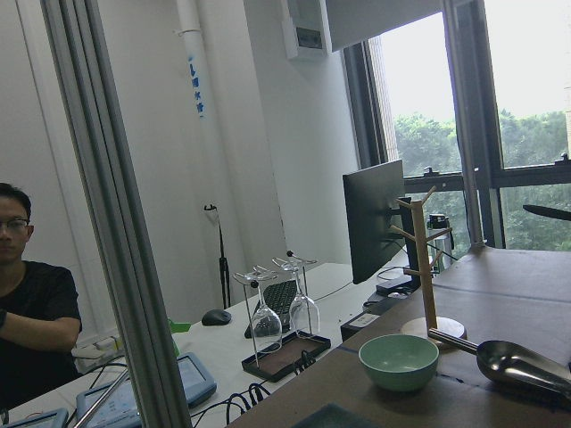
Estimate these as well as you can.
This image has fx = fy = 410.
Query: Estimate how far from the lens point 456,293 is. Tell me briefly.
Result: Looking through the camera, point 456,293 is about 108.6 cm away.
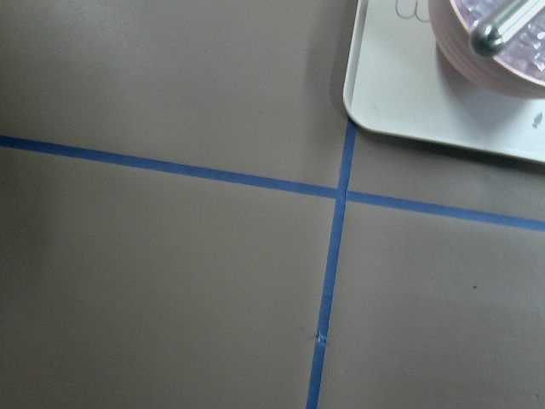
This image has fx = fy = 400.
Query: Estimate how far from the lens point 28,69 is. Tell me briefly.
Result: Looking through the camera, point 28,69 is about 36.6 cm away.
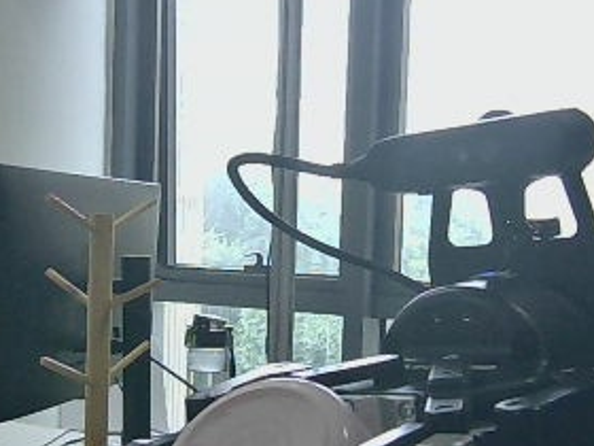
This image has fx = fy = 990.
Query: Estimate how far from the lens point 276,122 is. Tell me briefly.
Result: Looking through the camera, point 276,122 is about 158.5 cm away.
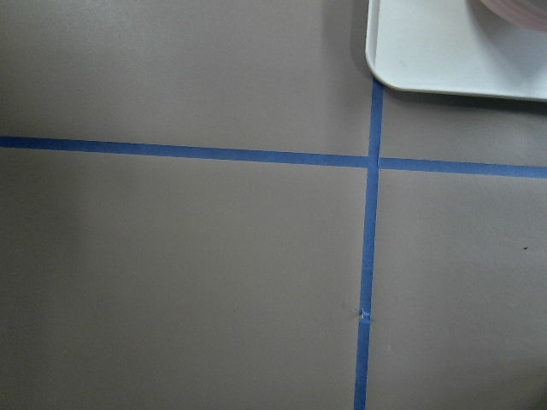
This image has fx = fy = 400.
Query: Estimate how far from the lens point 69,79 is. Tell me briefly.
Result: Looking through the camera, point 69,79 is about 35.3 cm away.
